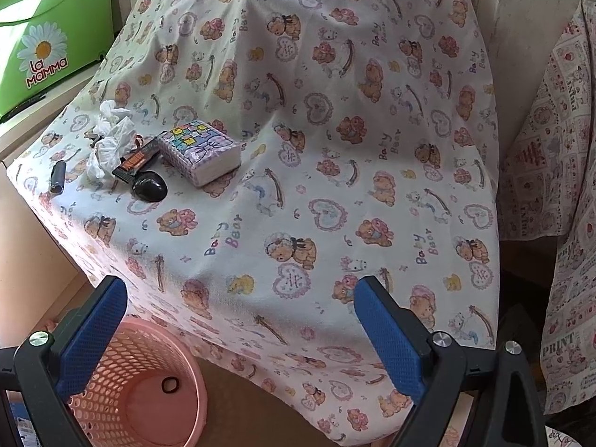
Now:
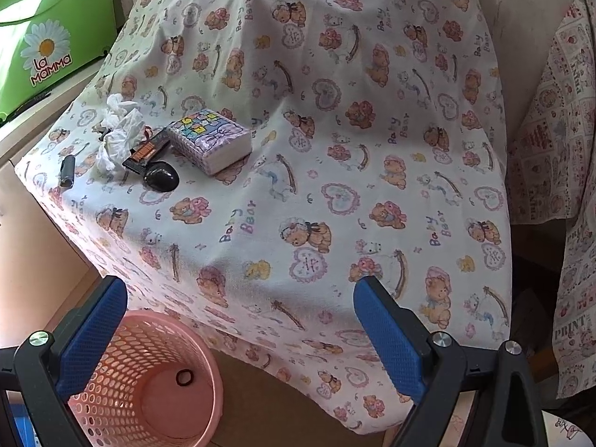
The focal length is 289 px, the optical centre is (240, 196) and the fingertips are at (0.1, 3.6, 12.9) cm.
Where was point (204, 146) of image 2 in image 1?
[193, 158]
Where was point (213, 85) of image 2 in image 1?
[206, 95]
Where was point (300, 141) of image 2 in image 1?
[290, 156]
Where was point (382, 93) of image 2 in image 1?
[374, 109]
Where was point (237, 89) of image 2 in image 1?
[229, 101]
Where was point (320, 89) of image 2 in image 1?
[312, 103]
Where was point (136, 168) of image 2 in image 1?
[125, 177]
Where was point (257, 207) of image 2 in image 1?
[243, 221]
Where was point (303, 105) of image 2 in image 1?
[295, 118]
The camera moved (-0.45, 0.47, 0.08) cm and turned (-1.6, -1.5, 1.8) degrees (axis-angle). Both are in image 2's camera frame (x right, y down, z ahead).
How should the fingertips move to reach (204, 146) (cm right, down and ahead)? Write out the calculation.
Same point in image 1: (193, 158)
Lens distortion: small
With the camera's turn undone = (193, 158) rotated by (1.6, 1.5, -1.8) degrees = (199, 151)
Disparity in x = 199 - 204 = -5 px, too small to triangulate
Depth ≈ 24.8 cm
Right of the camera = (x - centre x) * depth / focal length = (204 - 240) * 24.8 / 289 = -3.1 cm
Down from the camera = (y - centre y) * depth / focal length = (146 - 196) * 24.8 / 289 = -4.3 cm
Offset = (right, down, depth) - fingertips = (-3.1, -4.3, 24.8) - (0.1, 3.6, 12.9) = (-3.2, -7.9, 11.9) cm
Between the fingers? no
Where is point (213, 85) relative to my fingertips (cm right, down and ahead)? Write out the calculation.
Same point in image 1: (206, 95)
Lens distortion: small
With the camera's turn undone = (206, 95) rotated by (1.6, 1.5, -1.8) degrees = (210, 87)
Disparity in x = 210 - 213 = -3 px, too small to triangulate
Depth ≈ 32.4 cm
Right of the camera ≈ -3.2 cm
Down from the camera ≈ -13.3 cm
Offset = (right, down, depth) - fingertips = (-3.2, -13.3, 32.4) - (0.1, 3.6, 12.9) = (-3.3, -16.9, 19.5) cm
Between the fingers? no
